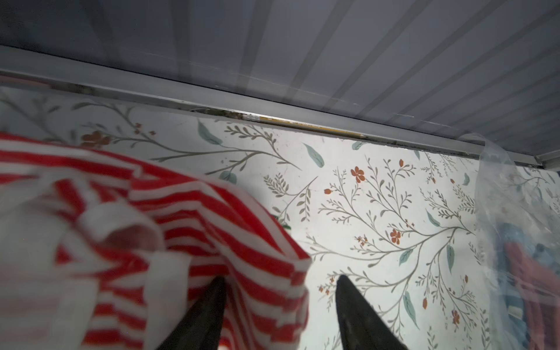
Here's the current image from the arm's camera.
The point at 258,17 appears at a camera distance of 15 centimetres.
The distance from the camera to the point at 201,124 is 17 centimetres.
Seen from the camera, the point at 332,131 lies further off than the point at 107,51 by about 8 centimetres.
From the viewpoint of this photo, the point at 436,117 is 30 centimetres away.
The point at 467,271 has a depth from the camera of 25 centimetres.
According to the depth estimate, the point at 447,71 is 21 centimetres from the camera.
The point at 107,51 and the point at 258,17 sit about 13 centimetres from each other.
